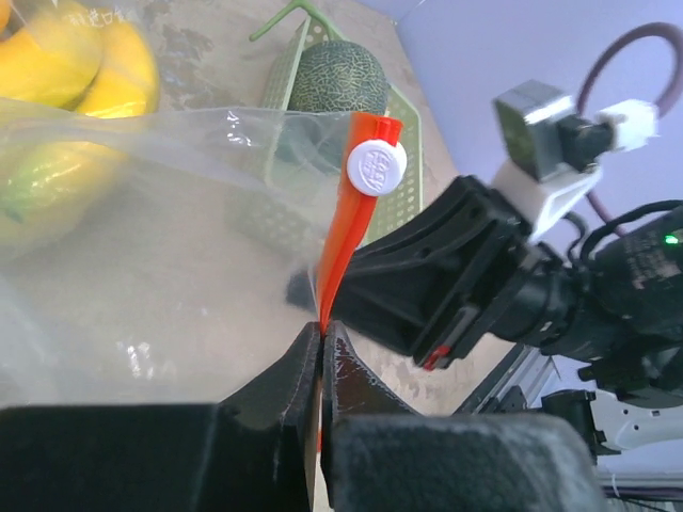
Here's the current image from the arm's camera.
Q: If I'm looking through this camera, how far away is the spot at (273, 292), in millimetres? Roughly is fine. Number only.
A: 397
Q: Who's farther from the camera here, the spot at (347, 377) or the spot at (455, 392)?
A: spot at (455, 392)
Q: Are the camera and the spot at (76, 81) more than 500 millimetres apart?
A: Nope.
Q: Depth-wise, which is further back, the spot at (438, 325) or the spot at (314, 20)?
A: spot at (314, 20)
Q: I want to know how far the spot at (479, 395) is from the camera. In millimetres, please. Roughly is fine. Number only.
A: 614
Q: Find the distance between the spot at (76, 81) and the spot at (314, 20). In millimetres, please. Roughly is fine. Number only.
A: 334
